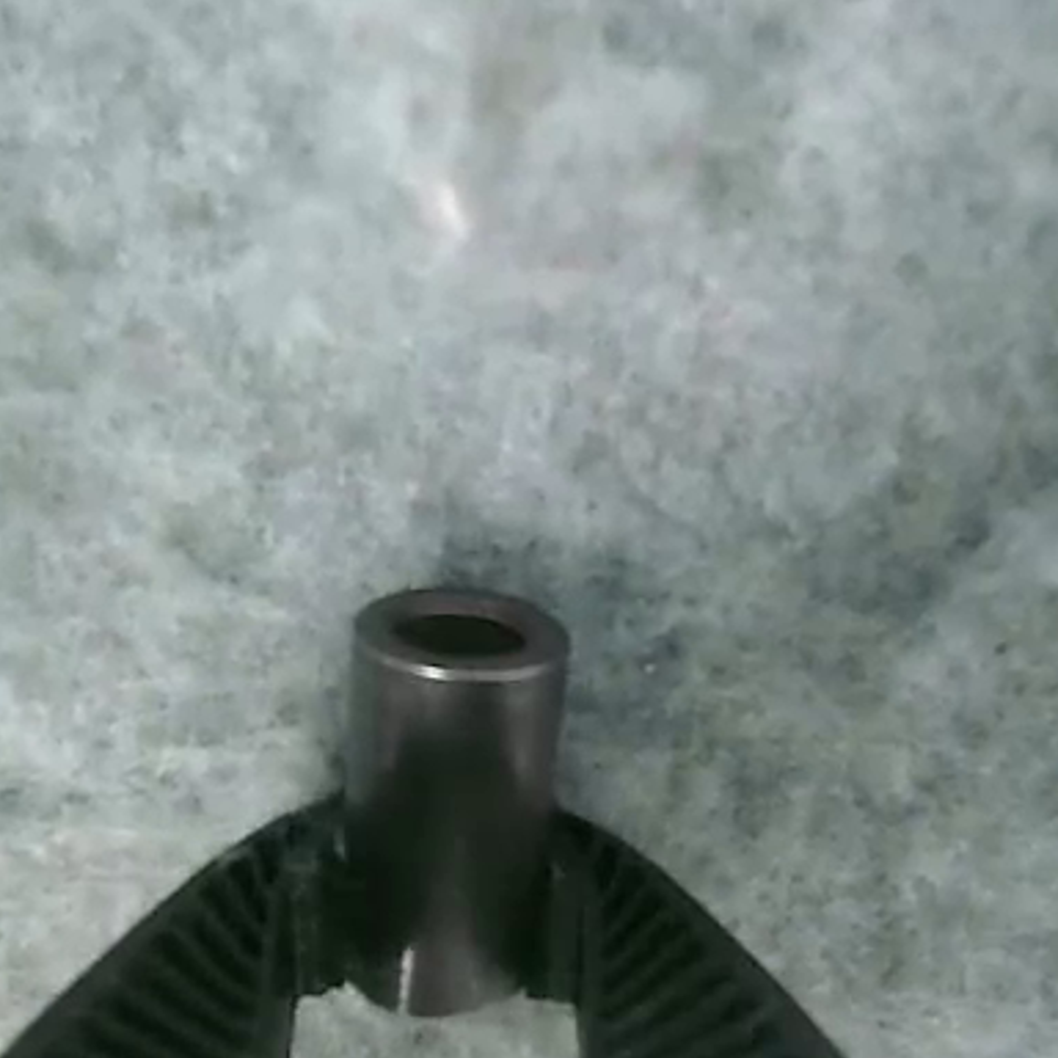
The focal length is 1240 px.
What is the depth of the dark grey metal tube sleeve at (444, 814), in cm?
11.2
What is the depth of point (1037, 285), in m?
0.112
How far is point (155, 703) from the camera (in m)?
0.119
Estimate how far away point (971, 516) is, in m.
0.117
